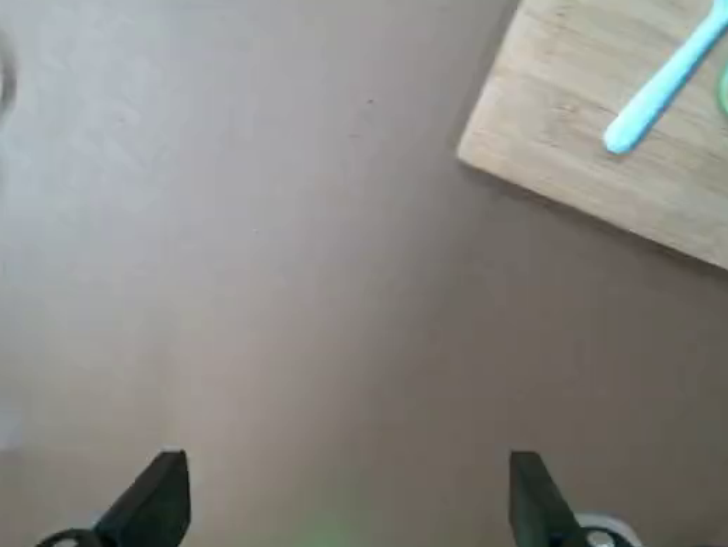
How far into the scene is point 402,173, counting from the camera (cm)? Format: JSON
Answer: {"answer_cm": 42.6}
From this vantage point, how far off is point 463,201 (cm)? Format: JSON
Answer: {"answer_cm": 42.9}
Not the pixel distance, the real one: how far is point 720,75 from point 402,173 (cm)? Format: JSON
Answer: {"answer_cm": 23.2}
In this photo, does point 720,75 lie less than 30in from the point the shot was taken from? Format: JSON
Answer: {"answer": true}
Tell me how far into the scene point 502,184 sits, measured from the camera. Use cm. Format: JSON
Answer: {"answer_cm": 42.0}
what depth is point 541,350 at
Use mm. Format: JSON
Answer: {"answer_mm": 471}
